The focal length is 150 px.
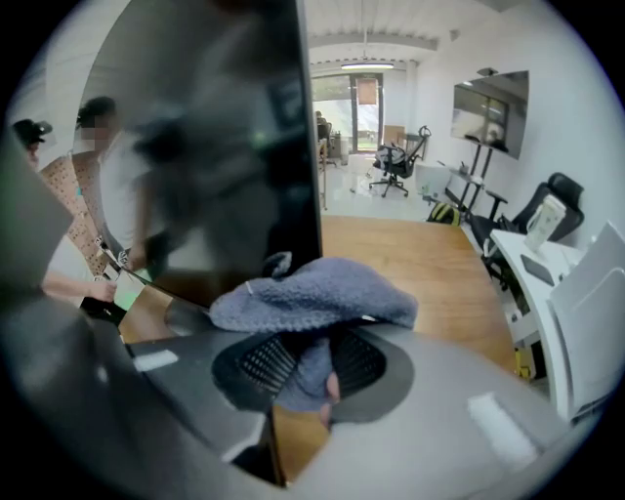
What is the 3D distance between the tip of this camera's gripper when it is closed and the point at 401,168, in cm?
225.4

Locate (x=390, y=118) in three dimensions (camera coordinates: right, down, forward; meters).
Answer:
(2.130, -3.530, 3.125)

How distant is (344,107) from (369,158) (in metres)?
1.826

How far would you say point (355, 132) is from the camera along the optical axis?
3845mm

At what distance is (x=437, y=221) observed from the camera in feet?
3.850

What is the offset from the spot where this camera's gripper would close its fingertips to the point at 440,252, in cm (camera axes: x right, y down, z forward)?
(33.0, -2.9, 20.1)

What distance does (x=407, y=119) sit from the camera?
284.8 cm

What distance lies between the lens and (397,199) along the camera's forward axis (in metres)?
1.921

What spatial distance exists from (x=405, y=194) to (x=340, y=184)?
3.657ft

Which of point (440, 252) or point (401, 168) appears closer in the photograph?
point (440, 252)

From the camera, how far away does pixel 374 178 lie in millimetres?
2543

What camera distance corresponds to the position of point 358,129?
3.766 m

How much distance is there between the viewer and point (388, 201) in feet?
6.225

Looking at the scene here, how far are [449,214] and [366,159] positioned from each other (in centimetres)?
329.1

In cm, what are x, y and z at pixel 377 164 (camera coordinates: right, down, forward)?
(87.2, -109.8, 181.2)

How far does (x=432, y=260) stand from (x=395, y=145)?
2075mm

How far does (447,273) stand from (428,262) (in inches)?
2.11

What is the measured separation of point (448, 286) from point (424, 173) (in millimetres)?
2427

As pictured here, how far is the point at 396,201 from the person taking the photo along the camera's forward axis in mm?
1884

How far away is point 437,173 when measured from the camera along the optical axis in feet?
5.744

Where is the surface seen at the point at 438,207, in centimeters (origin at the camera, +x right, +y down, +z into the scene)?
(122.0, -35.1, 116.7)
